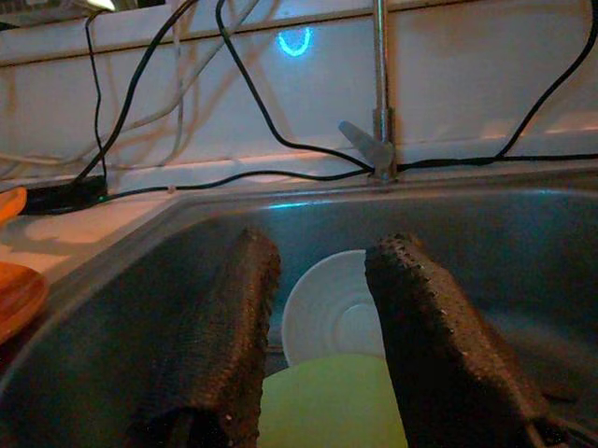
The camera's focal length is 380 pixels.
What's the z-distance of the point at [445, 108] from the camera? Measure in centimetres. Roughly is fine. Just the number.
48
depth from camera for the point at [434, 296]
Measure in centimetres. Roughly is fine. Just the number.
7
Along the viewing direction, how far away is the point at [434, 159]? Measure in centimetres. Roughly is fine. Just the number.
50
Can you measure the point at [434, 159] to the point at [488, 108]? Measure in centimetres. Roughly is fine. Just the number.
9
